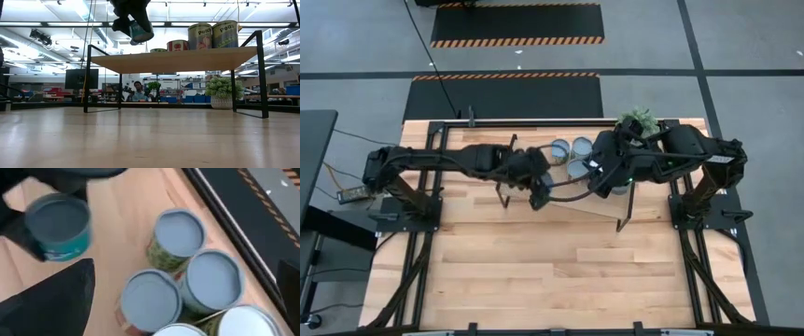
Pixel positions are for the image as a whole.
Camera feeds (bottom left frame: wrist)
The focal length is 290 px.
Question: Give me the side offset to the teal can at pixel column 59, row 227, measured from the fingertips.
[A] right 0.112 meters
[B] left 0.112 meters
Answer: [B]

Question: Would the hand remain short of the teal can at pixel column 59, row 227 following a 0.3 meters forward move along its axis?
[A] No
[B] Yes
Answer: [A]

